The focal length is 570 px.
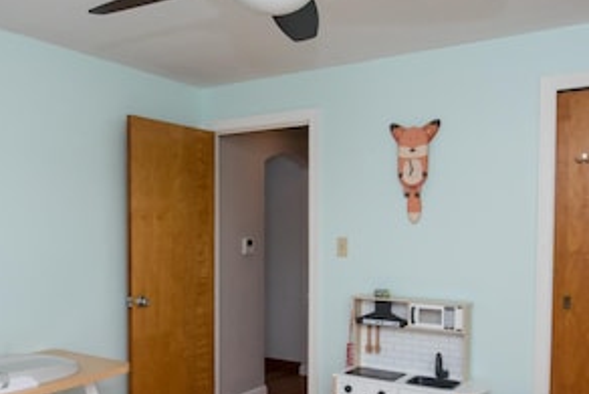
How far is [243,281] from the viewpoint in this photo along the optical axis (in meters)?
4.43

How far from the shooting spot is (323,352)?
356 cm

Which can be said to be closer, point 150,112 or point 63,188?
point 63,188

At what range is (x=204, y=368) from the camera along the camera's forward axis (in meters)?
3.79

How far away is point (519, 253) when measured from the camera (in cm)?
303

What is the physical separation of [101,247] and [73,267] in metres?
0.23

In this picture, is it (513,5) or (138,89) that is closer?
(513,5)

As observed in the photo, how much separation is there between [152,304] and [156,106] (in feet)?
4.23

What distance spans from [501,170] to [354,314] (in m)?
1.12

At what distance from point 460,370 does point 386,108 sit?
5.03ft

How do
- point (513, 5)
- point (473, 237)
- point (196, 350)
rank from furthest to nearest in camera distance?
point (196, 350), point (473, 237), point (513, 5)

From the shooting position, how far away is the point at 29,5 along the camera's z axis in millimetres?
2543

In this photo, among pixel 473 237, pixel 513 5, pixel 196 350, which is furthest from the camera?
pixel 196 350

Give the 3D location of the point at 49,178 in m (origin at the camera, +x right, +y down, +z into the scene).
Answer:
(-1.34, -0.09, 3.04)

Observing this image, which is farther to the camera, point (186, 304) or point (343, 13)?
point (186, 304)

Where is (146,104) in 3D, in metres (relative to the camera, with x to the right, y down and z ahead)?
(-0.96, -0.58, 3.68)

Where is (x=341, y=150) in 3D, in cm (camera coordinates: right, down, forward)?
(28, -27, 358)

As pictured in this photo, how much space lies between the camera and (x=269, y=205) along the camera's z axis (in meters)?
5.87

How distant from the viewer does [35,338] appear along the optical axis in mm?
2901

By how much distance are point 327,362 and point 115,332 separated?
1.33 meters

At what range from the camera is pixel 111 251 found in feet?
11.1

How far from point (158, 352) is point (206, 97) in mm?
1816

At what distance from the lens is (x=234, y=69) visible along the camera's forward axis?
363 centimetres
